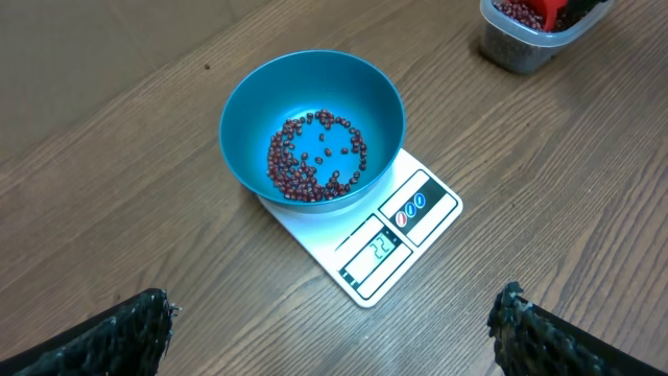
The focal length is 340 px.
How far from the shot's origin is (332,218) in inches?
13.57

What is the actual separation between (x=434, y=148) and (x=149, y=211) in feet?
1.109

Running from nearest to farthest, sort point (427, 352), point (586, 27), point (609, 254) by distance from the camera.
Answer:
point (427, 352)
point (609, 254)
point (586, 27)

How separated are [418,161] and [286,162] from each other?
0.142 m

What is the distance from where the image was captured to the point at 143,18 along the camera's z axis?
16.79 inches

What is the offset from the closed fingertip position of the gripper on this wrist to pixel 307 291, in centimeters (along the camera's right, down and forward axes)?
(-2.7, 6.9, 24.2)

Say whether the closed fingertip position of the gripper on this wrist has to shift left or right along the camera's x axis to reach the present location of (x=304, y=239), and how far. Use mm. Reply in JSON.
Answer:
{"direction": "left", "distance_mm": 30}

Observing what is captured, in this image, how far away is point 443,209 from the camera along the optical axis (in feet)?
1.146

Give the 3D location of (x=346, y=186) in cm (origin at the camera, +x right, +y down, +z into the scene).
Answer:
(1.0, -0.3, 34.1)

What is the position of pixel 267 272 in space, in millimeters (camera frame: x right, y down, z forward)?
(-70, 85, 349)

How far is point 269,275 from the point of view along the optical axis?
34.7 cm

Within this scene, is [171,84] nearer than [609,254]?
No

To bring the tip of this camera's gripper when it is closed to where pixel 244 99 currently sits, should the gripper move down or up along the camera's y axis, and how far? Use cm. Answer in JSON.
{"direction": "up", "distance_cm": 12.1}

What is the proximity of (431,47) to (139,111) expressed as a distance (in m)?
0.408

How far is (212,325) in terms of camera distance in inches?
12.95

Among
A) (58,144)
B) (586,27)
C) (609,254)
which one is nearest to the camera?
(609,254)

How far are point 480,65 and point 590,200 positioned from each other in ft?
0.702

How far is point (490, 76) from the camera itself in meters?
0.441

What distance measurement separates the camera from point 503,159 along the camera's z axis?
388mm

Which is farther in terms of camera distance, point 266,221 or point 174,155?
point 174,155

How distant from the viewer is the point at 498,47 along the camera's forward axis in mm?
422

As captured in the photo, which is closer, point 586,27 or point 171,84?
point 586,27

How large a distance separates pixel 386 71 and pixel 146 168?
1.085ft

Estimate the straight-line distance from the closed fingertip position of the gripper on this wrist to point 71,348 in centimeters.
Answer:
5.8

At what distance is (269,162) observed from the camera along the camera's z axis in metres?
0.353

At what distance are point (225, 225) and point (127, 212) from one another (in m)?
0.120

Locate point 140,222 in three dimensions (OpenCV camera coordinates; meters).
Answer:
(-0.221, 0.038, 0.381)
